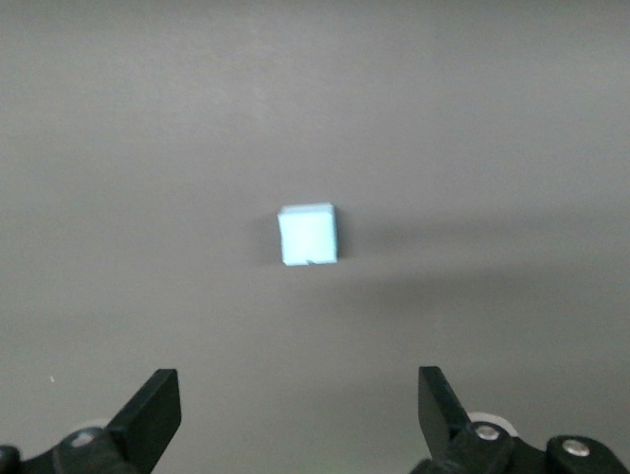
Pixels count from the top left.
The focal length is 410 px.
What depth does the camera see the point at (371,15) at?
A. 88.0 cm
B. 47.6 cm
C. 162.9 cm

B. 47.6 cm

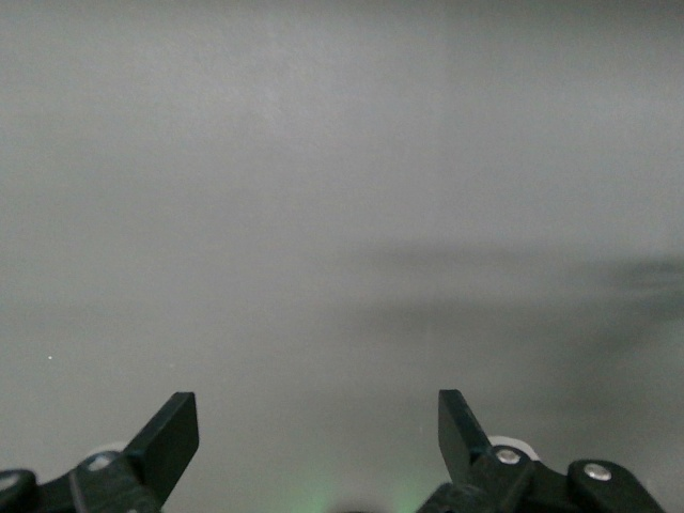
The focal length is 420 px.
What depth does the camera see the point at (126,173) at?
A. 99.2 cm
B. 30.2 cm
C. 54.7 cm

C. 54.7 cm

